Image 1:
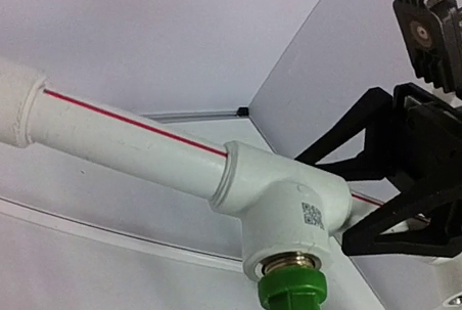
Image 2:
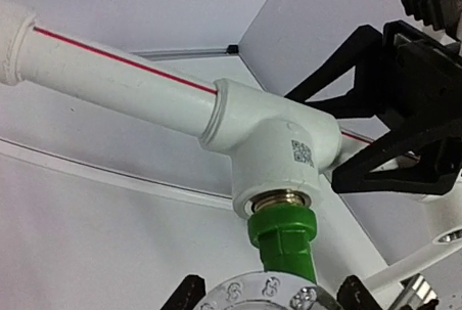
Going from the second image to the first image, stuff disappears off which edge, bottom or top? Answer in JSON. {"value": "bottom"}
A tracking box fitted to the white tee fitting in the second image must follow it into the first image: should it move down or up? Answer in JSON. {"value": "down"}
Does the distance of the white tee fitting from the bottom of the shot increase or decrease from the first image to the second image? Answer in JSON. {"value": "increase"}
